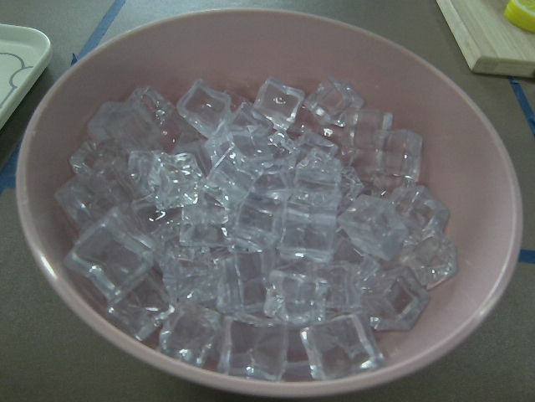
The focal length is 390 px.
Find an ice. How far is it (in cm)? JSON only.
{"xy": [340, 347], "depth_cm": 14.8}
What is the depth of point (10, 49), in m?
0.323
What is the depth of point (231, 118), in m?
0.215
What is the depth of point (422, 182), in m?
0.218
